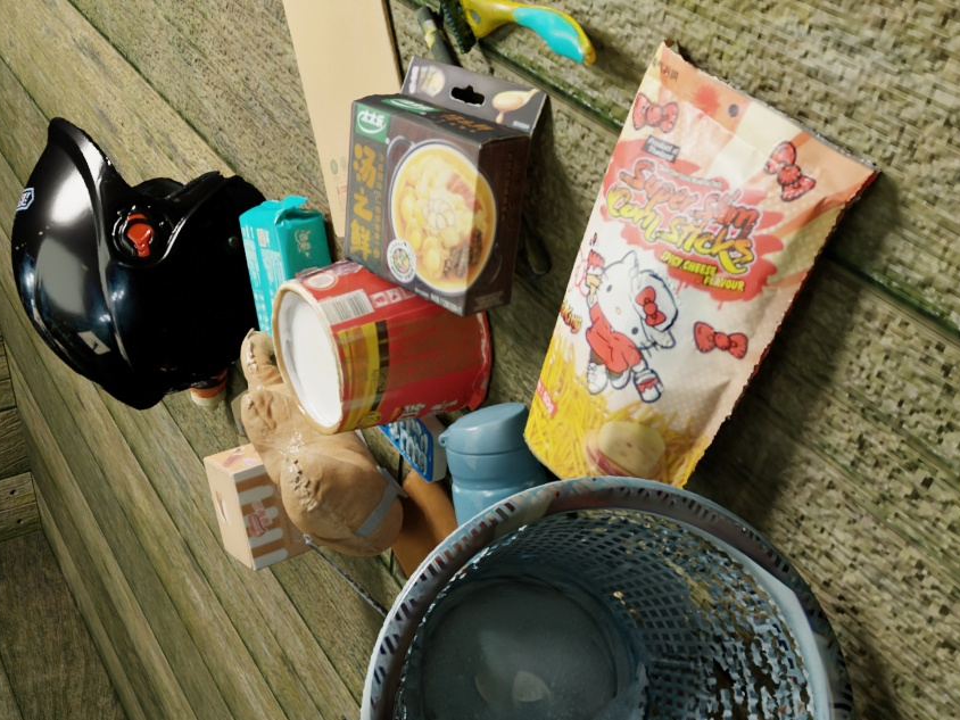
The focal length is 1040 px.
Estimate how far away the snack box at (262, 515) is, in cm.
94.5
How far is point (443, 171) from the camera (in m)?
0.595
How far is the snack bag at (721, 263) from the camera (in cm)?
50.1
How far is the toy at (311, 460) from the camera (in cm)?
84.3
